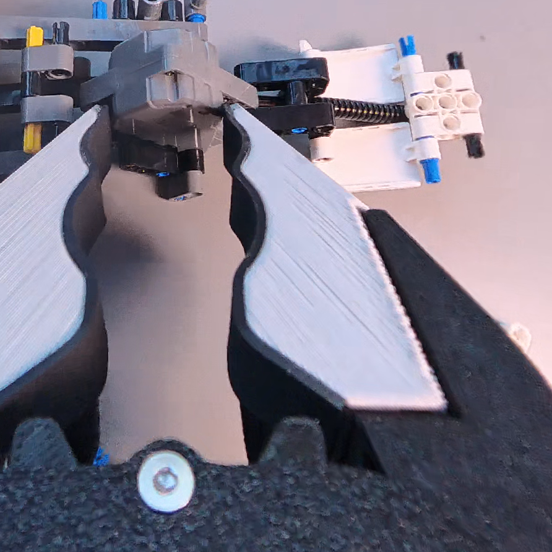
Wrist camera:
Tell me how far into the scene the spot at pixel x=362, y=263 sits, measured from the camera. It's roughly 9.1 cm from the lens.
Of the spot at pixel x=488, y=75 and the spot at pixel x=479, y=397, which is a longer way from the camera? The spot at pixel x=488, y=75 is farther.
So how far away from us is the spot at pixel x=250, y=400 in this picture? Depth: 8.3 cm.
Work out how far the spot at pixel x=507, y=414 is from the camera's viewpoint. About 7.5 cm from the camera.
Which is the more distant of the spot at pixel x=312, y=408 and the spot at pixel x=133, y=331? The spot at pixel x=133, y=331 is the more distant one.
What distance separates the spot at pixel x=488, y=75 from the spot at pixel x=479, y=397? Roughly 18.0 cm.
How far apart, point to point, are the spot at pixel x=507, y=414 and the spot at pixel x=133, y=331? About 12.4 cm.
